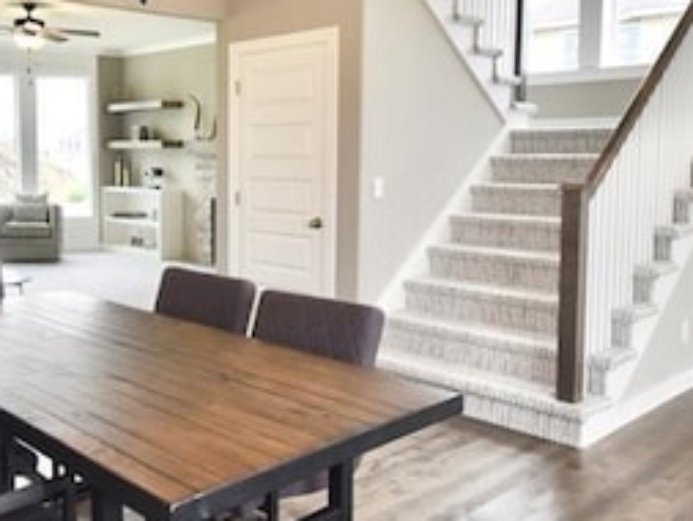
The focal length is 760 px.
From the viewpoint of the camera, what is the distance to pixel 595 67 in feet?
21.1

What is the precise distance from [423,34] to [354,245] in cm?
140

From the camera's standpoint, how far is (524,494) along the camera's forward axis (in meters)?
3.34

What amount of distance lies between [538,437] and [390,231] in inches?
56.3

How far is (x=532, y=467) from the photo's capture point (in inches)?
142

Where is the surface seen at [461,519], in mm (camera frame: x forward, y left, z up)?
(3090, -406, -973)

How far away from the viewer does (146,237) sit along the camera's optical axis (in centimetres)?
973

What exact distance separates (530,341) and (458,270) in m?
0.76

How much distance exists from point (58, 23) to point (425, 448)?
19.9ft

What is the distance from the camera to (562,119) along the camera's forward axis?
21.5 feet

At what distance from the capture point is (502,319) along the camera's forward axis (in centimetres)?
452

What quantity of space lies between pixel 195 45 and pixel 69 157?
244 centimetres

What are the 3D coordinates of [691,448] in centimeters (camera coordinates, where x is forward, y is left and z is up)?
(393, -156, -85)

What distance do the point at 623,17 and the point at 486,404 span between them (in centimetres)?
379

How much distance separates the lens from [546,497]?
10.9ft

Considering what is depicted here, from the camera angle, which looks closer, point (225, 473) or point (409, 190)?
point (225, 473)

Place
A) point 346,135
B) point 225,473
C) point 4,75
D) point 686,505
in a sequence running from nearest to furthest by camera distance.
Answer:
point 225,473, point 686,505, point 346,135, point 4,75

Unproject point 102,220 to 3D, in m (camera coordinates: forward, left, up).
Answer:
(10.23, 3.43, 0.56)

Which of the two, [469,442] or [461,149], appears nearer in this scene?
[469,442]

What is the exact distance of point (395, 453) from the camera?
366 centimetres

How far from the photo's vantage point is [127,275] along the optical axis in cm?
812

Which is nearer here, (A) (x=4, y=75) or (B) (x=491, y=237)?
(B) (x=491, y=237)

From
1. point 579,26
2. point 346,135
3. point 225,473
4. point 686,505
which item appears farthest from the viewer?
point 579,26
